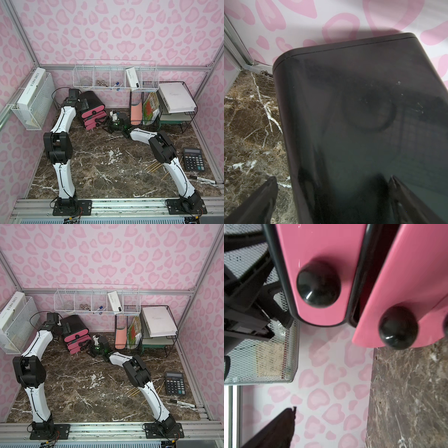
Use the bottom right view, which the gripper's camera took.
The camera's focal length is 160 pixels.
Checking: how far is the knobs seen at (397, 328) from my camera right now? 4.0 inches
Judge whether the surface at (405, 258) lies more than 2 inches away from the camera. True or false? true
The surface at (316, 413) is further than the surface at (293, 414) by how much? 18.9 inches
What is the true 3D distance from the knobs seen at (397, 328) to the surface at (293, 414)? 3.1 inches
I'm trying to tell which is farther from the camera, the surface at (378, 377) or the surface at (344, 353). the surface at (344, 353)
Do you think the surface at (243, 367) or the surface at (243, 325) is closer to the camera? the surface at (243, 325)
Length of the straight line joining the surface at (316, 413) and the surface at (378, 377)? 10.4 inches
